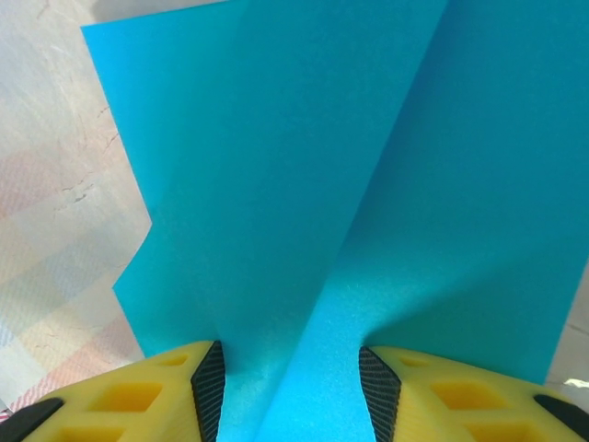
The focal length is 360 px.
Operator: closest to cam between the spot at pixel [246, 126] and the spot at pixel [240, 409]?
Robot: the spot at pixel [246, 126]
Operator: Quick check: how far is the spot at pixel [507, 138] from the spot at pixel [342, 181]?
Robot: 1.0 inches
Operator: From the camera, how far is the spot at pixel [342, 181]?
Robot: 2.6 inches
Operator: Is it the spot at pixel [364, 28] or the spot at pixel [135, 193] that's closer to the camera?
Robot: the spot at pixel [364, 28]
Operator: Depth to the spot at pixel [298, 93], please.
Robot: 2.4 inches
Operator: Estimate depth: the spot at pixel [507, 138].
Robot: 2.1 inches
